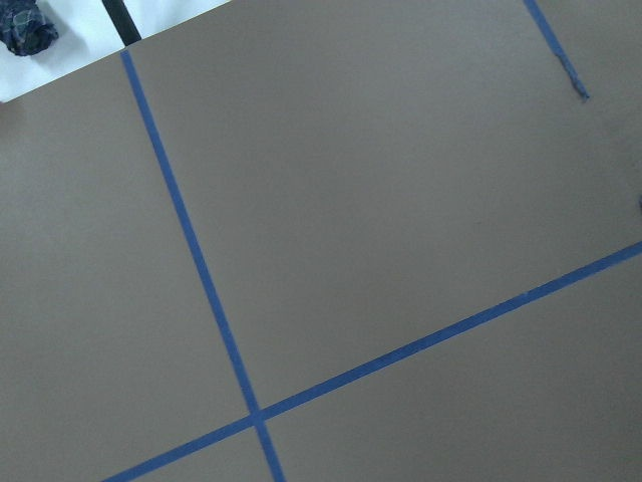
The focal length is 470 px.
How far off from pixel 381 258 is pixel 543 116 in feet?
0.712

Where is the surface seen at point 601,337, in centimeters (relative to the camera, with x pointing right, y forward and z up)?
(25.1, 41.8, -8.5)

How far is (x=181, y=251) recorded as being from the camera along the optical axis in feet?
1.414

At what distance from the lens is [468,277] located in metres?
0.428

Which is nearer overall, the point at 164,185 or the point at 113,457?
the point at 113,457

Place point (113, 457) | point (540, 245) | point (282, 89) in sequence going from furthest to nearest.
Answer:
point (282, 89), point (540, 245), point (113, 457)

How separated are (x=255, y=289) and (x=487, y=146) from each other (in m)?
0.262

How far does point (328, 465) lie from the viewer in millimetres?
394

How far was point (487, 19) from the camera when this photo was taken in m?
0.483

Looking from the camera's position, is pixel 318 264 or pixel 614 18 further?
pixel 614 18

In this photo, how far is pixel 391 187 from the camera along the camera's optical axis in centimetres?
44.5

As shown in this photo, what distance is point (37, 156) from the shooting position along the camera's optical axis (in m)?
0.449

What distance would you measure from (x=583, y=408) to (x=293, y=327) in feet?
0.862

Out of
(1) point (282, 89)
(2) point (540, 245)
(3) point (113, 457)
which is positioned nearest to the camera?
(3) point (113, 457)

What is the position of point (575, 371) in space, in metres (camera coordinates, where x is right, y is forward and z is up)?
(0.225, 0.412, -0.113)

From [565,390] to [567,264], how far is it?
11.2cm

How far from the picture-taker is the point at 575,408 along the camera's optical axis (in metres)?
0.406

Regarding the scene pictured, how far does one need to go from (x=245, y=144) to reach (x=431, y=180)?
0.601 feet

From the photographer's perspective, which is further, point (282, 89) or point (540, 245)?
point (282, 89)

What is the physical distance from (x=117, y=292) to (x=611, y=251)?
45.6 cm

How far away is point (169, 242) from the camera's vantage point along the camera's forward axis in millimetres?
433

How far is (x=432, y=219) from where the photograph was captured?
1.441ft

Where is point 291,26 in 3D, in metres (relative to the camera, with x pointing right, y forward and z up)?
(-0.031, 0.480, 0.223)
